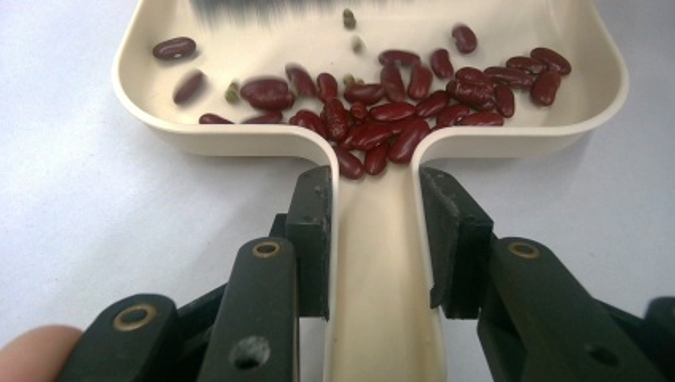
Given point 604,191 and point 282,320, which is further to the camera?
point 604,191

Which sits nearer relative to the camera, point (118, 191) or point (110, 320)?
point (110, 320)

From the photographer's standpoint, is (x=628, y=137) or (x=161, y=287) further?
(x=628, y=137)

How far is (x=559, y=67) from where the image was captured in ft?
0.39

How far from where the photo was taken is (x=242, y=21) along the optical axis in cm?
14.3

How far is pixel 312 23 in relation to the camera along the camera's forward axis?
14.3cm

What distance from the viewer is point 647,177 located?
13.4cm

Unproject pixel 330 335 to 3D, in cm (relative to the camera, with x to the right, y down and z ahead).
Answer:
(-0.2, 3.4, 8.1)

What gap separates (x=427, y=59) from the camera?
13.1 cm

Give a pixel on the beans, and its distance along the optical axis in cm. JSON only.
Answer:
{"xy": [398, 112], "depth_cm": 10.8}

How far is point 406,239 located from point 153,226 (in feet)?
0.29

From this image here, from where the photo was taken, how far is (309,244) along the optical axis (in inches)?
2.78

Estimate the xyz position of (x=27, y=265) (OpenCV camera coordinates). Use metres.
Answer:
(-0.107, 0.025, 0.118)

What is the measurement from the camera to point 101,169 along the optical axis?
0.13 metres

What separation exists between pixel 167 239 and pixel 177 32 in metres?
0.08

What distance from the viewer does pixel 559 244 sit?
12.5 centimetres

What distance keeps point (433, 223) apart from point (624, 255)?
0.311ft
